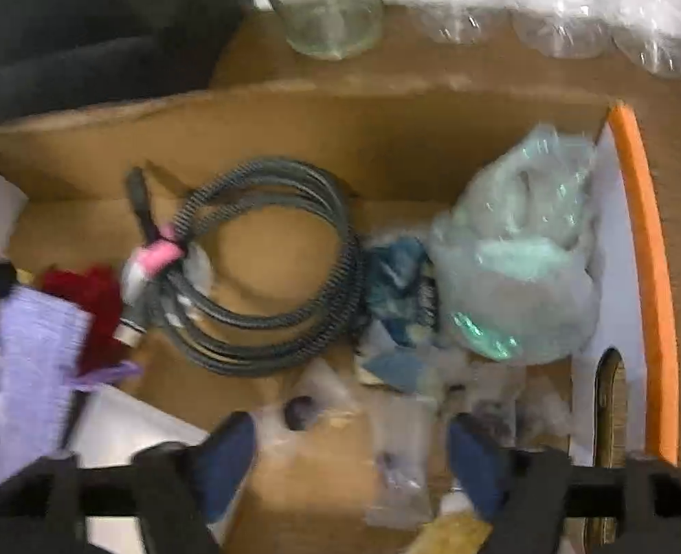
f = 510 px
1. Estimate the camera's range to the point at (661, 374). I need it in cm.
11.0 centimetres
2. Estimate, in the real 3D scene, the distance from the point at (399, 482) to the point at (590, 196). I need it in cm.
11.8 centimetres
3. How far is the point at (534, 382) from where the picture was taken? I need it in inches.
6.7 inches
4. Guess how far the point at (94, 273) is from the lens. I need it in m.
0.221 metres
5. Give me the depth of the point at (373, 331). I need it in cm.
18.5 centimetres
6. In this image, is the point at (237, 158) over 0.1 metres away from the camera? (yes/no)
yes
